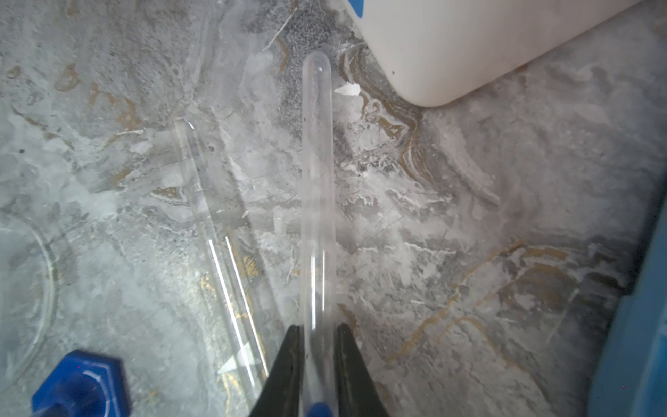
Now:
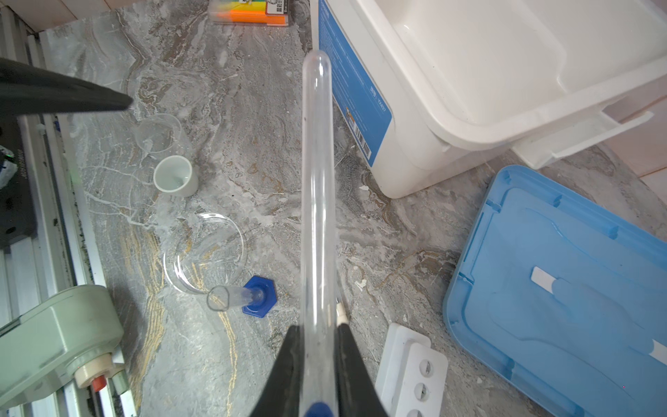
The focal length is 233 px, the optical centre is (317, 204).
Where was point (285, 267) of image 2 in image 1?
[149, 322]
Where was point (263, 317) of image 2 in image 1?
out of view
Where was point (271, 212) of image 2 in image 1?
[113, 184]
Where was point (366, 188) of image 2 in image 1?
[353, 89]
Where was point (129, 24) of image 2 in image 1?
out of view
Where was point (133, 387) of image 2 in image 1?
out of view
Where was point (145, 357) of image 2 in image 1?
out of view
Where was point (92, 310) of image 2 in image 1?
out of view
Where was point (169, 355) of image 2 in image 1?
out of view
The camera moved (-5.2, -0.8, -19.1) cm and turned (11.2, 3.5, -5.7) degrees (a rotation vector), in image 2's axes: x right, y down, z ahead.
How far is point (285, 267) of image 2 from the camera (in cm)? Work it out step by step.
Same point in image 1: (149, 322)
Lens distortion: small
Without the rotation = (149, 322) rotated by (-11.2, -3.5, 5.7) degrees = (87, 373)
Shift in x = 87 - 285 = -198 px
Pixels from centre = 87 - 317 = -230 px
Depth = (focal length * move right - pixels from centre * move ahead) / shift = (233 * (-5.2) - (-230) * (-19.1)) / (-198) = (-1211.6 - 4393) / (-198) = -5604.6 / (-198) = 28.3 cm
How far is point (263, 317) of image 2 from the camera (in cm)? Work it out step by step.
Same point in image 1: out of view, so can't triangulate
Depth by eye: about 26.5 cm
